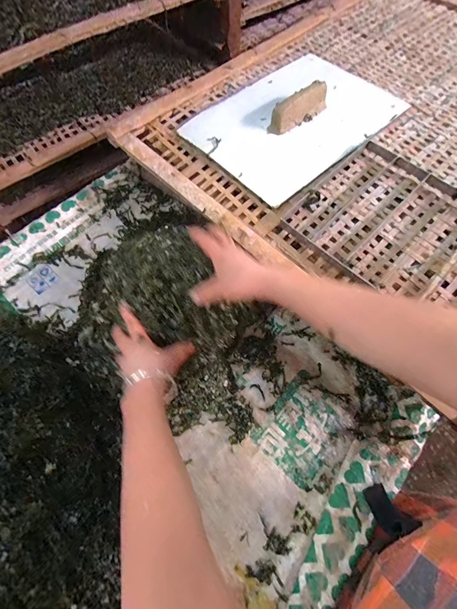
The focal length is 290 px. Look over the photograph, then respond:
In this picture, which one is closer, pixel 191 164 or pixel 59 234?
pixel 191 164

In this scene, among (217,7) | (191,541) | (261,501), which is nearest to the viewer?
(191,541)

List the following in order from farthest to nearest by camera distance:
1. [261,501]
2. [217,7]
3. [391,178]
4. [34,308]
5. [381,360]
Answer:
[217,7] > [34,308] > [391,178] > [261,501] > [381,360]

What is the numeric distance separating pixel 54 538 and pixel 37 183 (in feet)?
2.645

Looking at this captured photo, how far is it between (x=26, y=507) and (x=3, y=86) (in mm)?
1044

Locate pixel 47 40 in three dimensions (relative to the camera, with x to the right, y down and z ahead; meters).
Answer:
(-0.367, -0.535, 0.584)

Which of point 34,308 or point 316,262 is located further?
point 34,308

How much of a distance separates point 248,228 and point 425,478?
113.8cm

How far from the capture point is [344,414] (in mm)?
489

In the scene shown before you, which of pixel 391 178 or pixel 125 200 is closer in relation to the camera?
pixel 391 178

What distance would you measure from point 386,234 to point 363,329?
0.263 metres

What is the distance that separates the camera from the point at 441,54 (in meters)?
0.668

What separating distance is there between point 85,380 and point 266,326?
336 millimetres

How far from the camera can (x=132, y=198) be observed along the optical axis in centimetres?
68.9

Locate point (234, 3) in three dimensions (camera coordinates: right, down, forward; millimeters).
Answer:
(16, -771, 739)

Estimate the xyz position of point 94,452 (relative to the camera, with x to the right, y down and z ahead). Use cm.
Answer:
(-20.1, 22.1, 43.2)

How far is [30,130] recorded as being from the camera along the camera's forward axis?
0.759m

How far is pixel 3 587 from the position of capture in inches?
11.46

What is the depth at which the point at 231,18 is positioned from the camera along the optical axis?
76.2 cm

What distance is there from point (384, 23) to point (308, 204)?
2.142 feet

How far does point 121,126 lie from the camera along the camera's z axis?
0.576 meters

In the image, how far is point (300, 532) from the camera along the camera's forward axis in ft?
1.370

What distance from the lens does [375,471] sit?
0.427 meters
